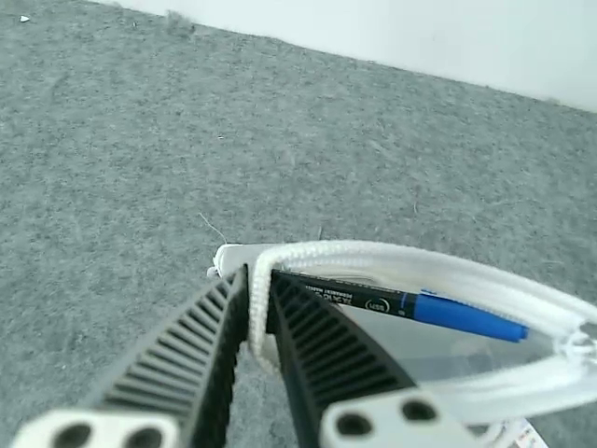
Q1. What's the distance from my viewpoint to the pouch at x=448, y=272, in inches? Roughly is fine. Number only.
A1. 6

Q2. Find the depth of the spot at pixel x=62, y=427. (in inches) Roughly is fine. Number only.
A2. 3

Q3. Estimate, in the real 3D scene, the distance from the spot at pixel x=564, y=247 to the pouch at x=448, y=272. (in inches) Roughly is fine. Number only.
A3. 9

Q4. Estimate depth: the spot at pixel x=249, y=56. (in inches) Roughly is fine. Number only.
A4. 16

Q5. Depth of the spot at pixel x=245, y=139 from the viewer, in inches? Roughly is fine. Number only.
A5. 14

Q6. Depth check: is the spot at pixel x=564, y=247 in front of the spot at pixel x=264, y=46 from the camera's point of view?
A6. yep

